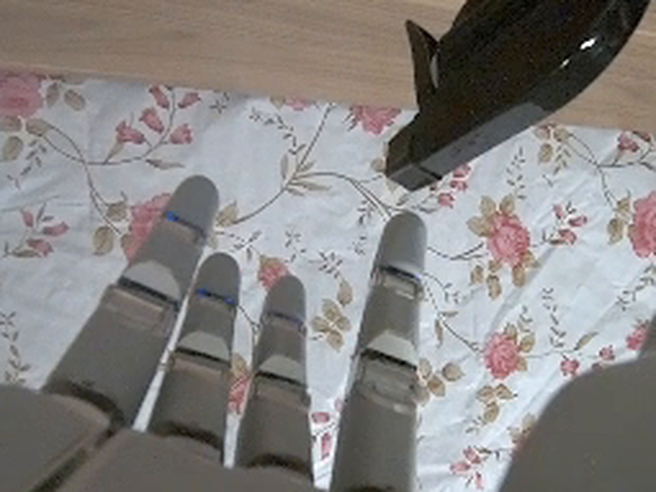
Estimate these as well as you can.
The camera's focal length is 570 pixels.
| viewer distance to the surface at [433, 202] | 675 mm. |
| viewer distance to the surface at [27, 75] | 609 mm. |
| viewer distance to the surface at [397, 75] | 609 mm. |
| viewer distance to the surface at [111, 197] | 603 mm. |
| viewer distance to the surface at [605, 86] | 632 mm. |
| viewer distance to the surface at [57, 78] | 613 mm. |
